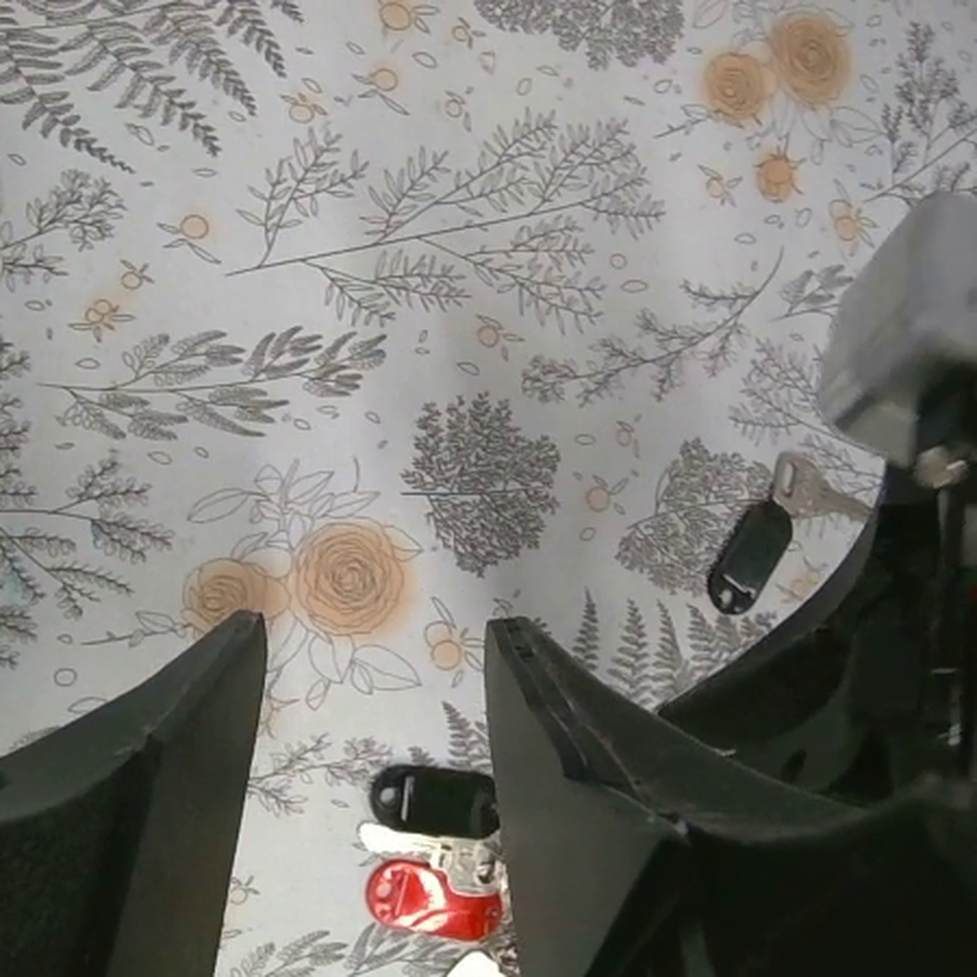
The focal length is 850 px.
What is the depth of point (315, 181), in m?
0.29
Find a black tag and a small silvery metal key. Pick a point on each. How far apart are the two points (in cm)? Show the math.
Black tag: at (756, 548), depth ≈ 32.9 cm
Small silvery metal key: at (804, 493), depth ≈ 33.9 cm
Gap in the image plane ≈ 3.2 cm
Depth gap = 33.9 − 32.9 = 1.0 cm
Distance = √(gap in the image plane² + depth gap²) = √(3.2² + 1.0²) = 3.4 cm
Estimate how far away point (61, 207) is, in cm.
26.6
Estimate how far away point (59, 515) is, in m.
0.26
